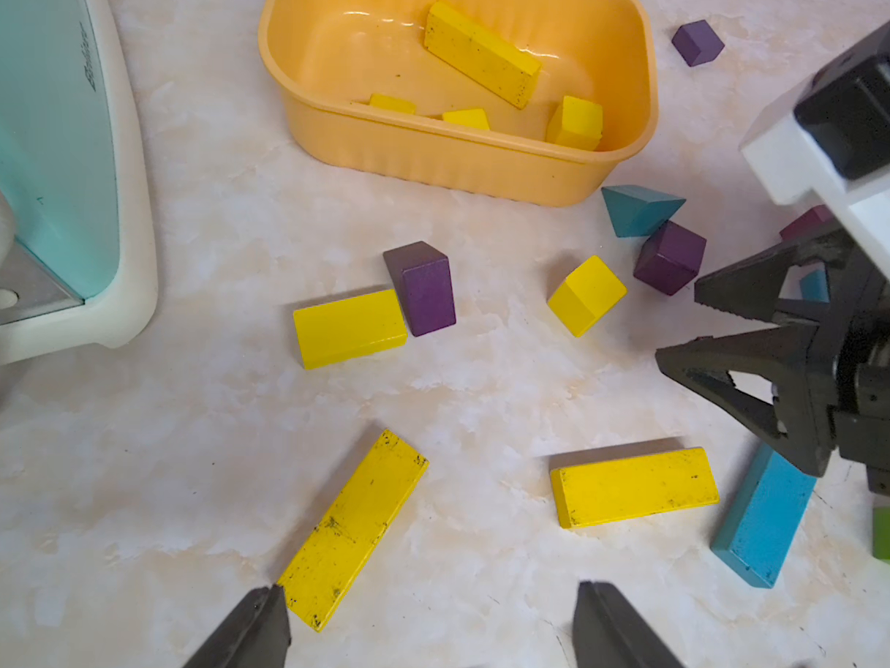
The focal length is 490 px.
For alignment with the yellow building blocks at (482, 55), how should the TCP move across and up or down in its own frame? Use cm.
right by 4.0, up by 9.8
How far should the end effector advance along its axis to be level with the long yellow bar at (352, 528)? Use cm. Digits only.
11.4
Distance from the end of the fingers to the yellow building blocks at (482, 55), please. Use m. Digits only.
0.356
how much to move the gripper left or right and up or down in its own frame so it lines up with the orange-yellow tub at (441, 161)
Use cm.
right by 0.9, up by 4.2
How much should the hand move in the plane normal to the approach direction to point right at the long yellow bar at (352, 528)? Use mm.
left by 37, down by 100
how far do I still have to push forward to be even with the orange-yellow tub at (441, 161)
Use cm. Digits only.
25.6
